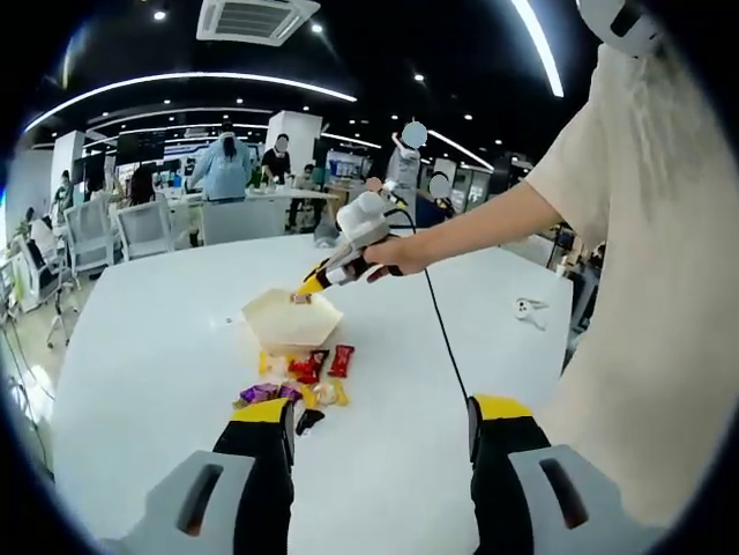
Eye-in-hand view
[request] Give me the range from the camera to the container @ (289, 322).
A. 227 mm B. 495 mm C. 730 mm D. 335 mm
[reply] B
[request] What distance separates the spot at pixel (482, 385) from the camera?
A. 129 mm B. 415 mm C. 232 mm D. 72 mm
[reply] B
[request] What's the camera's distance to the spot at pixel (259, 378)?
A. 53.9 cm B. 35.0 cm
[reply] B
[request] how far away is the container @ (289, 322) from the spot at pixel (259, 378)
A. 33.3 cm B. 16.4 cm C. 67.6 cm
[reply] B
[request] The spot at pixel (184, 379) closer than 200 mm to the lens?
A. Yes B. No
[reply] B
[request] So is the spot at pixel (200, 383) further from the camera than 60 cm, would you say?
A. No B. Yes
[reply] A
